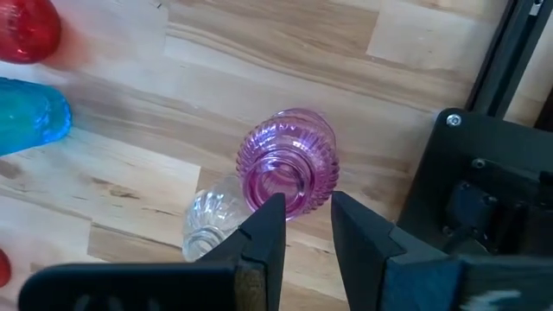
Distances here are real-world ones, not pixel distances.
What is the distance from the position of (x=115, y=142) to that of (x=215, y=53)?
132mm

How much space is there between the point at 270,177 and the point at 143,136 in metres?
0.186

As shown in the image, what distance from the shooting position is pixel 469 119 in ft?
0.667

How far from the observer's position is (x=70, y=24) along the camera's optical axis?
0.826ft

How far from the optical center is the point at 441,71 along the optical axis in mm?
223

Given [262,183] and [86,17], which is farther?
[86,17]

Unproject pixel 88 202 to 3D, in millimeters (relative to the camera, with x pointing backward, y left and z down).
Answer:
(-286, 200, 47)

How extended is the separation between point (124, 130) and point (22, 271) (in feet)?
0.708

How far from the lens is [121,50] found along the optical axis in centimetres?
25.1

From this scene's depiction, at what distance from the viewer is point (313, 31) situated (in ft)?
0.750

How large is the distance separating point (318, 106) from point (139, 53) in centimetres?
16.6

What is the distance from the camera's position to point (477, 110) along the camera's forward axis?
0.693 feet

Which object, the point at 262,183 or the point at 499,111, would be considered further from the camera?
the point at 499,111

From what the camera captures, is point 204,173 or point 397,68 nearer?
point 397,68

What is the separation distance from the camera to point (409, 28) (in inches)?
8.66

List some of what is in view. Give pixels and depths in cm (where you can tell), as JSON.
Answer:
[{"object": "clear vase", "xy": [212, 226]}, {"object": "pink ribbed vase", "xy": [287, 161], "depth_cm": 13.4}]

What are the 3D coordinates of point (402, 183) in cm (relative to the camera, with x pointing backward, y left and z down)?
(-24.4, -10.4, 2.4)

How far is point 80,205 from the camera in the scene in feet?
0.944
